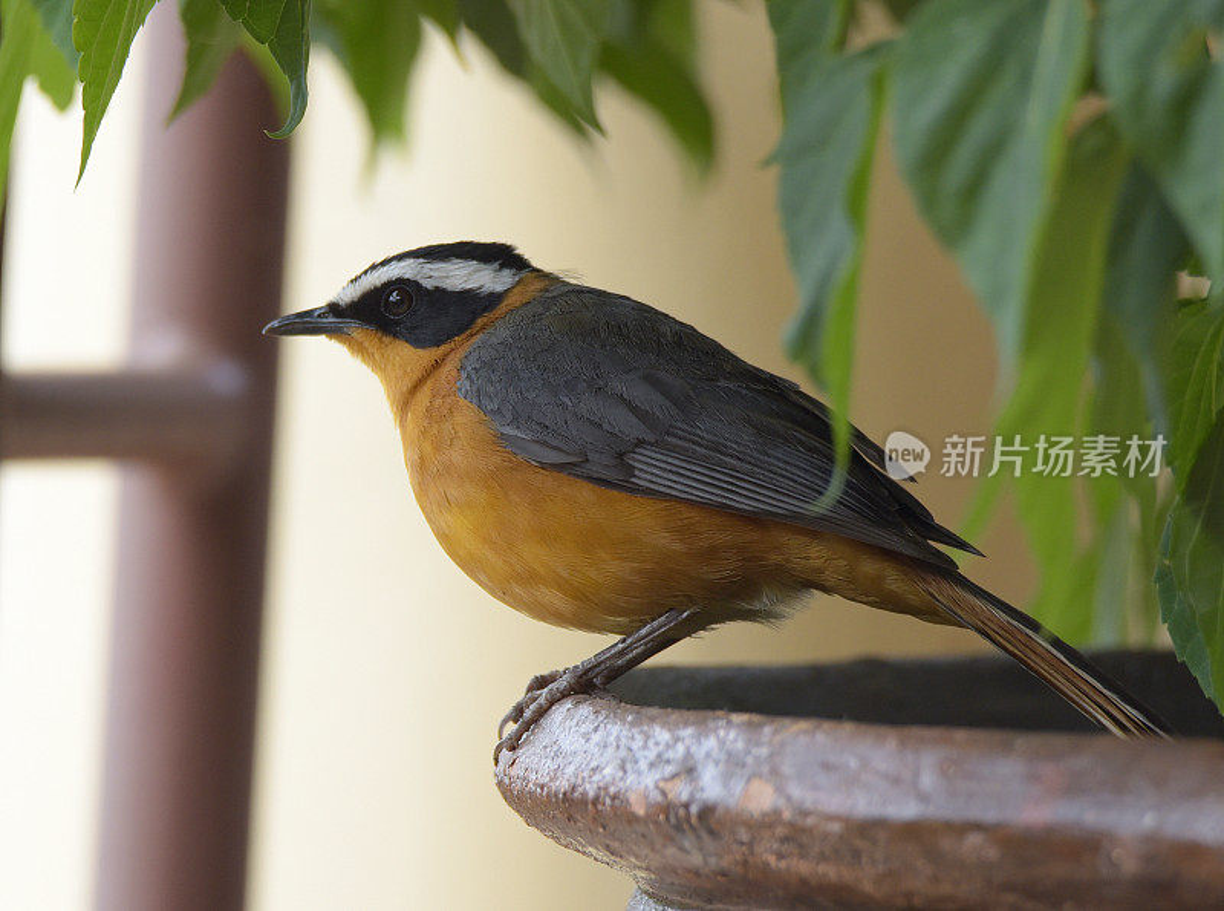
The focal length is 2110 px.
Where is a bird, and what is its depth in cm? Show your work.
Position in the image: (643, 473)
Edges: (276, 320), (1163, 724)
Size in the image = sqrt((1163 - 276)^2 + (724 - 320)^2) = 975 px
True size ≈ 18.5 cm
Distance = focal length * true size / size in the image = 2110 * 18.5 / 975 = 40.0 cm
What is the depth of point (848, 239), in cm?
27.4
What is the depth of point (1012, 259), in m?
0.255
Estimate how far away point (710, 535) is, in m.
0.390
